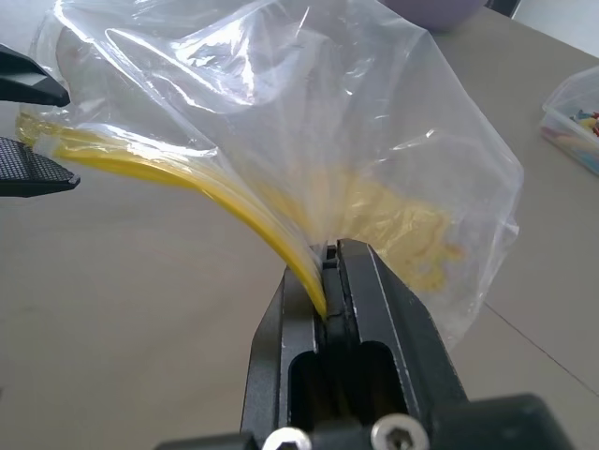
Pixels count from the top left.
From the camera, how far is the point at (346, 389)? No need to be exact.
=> 63 mm.
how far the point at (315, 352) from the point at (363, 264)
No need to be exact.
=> 21 mm.
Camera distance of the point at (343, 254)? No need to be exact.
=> 77 mm.
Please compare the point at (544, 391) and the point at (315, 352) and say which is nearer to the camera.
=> The point at (315, 352).
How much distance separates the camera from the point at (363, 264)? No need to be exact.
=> 74 mm.
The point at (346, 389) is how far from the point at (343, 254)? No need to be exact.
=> 26 mm.
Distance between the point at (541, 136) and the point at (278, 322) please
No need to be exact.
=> 415 mm.
